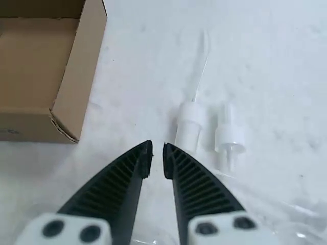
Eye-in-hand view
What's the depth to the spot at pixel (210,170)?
0.187 m.

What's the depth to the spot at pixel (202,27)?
0.268 m.

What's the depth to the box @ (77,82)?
0.187 m.

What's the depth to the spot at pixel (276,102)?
0.218 m.

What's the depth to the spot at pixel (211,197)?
0.093 m.

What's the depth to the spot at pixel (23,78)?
0.229 m.

